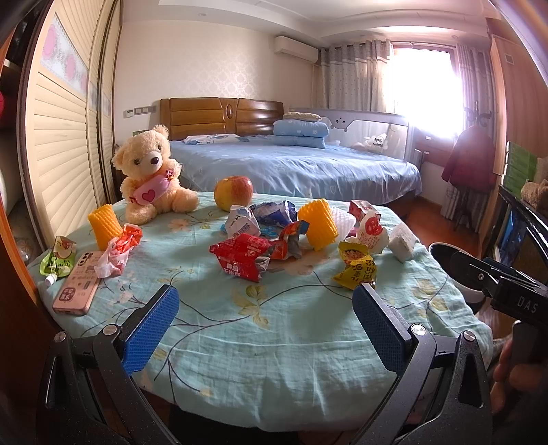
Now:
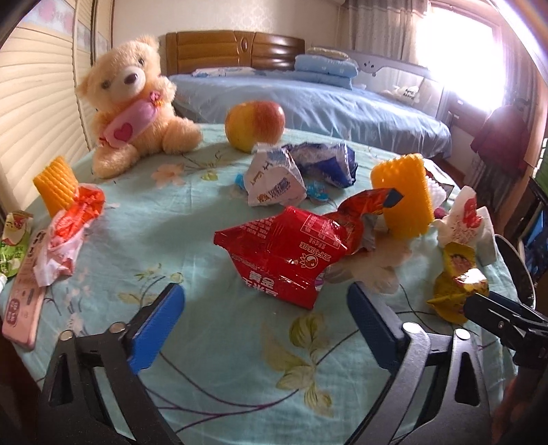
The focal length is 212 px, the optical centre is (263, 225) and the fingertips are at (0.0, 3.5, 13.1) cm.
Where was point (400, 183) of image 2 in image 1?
[310, 218]
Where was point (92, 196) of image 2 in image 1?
[136, 231]
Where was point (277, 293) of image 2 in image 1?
[240, 273]
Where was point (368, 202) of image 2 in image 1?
[287, 229]
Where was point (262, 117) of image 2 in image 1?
[237, 188]
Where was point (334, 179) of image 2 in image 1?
[281, 223]
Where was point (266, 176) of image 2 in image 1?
[237, 222]
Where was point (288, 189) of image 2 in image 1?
[249, 229]
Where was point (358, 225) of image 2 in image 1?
[284, 242]
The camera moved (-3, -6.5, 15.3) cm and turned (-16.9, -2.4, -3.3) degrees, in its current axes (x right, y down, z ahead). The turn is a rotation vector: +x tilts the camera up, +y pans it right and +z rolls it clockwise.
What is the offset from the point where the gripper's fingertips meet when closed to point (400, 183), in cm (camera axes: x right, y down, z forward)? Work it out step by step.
In image 1: (310, 218)
Lens distortion: too large to triangulate
Depth by eye ≈ 16.0 cm
Right of the camera ≈ 12.4 cm
Down from the camera ≈ -3.8 cm
From the fingertips = (right, down, depth) - fingertips = (12.4, -3.8, 16.0) - (0.0, 3.5, 13.1) = (12.4, -7.3, 2.9) cm
Between the fingers? no
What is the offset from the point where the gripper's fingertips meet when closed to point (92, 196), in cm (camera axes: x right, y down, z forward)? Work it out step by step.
In image 1: (136, 231)
Lens distortion: too large to triangulate
Depth by eye ≈ 16.1 cm
Right of the camera ≈ -17.3 cm
Down from the camera ≈ -2.9 cm
From the fingertips = (right, down, depth) - fingertips = (-17.3, -2.9, 16.1) - (0.0, 3.5, 13.1) = (-17.3, -6.4, 3.0) cm
Between the fingers? no
